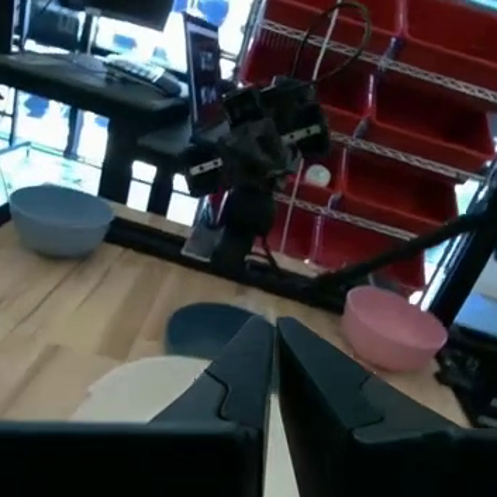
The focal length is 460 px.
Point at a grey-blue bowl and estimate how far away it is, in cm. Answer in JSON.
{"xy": [72, 233], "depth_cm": 64.0}
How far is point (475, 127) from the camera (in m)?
2.143
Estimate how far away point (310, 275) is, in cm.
86.4
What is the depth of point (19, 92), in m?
1.069
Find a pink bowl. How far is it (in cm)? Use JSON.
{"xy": [392, 340], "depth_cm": 61.6}
